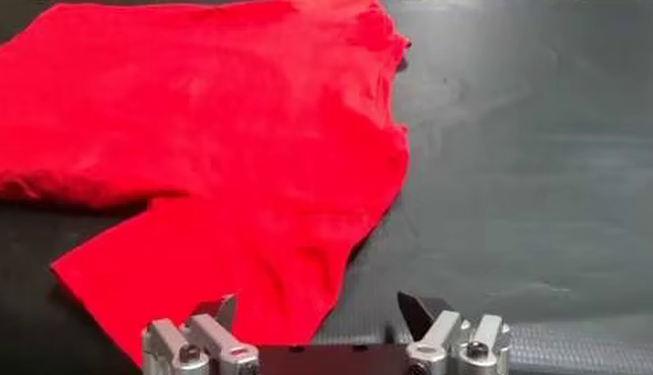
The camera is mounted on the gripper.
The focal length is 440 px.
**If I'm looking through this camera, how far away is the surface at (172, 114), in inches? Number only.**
15

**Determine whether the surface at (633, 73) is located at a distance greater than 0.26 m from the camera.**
Yes

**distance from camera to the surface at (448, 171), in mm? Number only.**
346

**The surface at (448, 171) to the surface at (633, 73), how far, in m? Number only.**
0.26

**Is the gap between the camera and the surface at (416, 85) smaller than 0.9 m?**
Yes

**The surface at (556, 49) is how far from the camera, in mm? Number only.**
507

